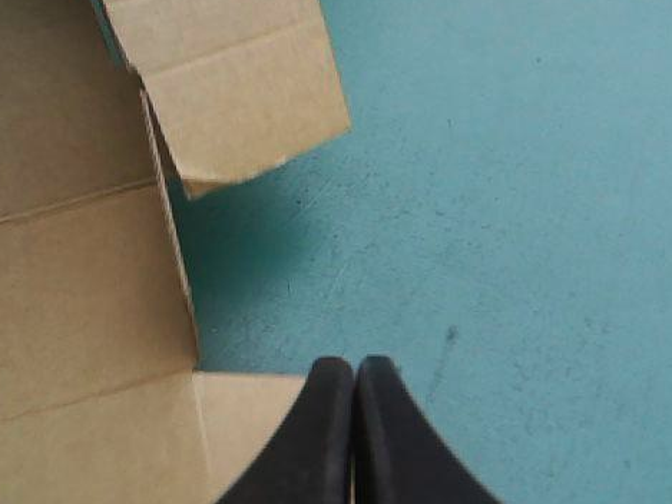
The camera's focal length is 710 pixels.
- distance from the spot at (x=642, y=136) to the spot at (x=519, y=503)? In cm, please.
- 25.6 centimetres
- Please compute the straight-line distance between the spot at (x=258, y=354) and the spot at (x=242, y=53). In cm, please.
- 18.9 centimetres
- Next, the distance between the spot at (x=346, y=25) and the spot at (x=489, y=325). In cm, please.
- 22.9 centimetres
